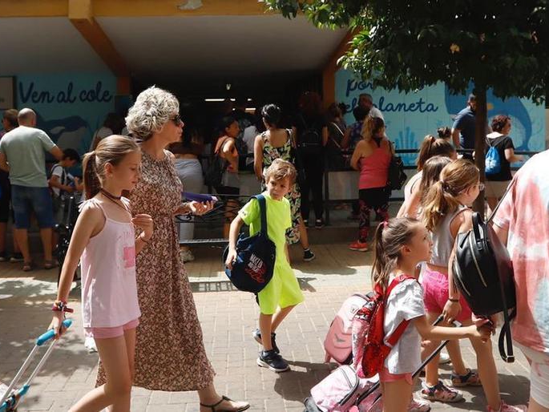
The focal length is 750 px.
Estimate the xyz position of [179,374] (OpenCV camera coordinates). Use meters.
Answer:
(-0.51, 0.90, 4.03)

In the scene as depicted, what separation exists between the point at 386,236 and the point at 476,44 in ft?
7.56

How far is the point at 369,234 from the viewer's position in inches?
406

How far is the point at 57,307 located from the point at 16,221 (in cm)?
642

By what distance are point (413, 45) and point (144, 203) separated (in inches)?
95.0

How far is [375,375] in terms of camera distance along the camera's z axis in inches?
140

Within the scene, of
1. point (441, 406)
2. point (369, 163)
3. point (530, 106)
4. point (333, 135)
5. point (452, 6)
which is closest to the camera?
point (441, 406)

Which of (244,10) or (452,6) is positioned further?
(244,10)

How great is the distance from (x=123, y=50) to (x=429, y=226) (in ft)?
30.9

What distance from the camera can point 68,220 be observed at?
765 centimetres

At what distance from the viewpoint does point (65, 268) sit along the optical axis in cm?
331

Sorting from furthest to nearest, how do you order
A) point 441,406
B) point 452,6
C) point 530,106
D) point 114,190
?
1. point 530,106
2. point 452,6
3. point 441,406
4. point 114,190

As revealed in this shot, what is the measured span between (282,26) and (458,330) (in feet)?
28.3

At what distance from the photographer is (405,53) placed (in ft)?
17.4

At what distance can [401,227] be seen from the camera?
11.2 ft

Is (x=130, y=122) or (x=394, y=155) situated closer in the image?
(x=130, y=122)

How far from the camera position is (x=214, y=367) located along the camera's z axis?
5308mm

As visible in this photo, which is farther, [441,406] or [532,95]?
[532,95]

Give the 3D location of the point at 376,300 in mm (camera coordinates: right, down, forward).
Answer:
(477, 445, 3496)

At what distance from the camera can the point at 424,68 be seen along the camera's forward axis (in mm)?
5444

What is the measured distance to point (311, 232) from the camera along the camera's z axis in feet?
35.0

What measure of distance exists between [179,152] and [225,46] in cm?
326

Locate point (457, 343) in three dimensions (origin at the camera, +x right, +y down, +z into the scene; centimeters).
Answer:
(112, 85, 458)
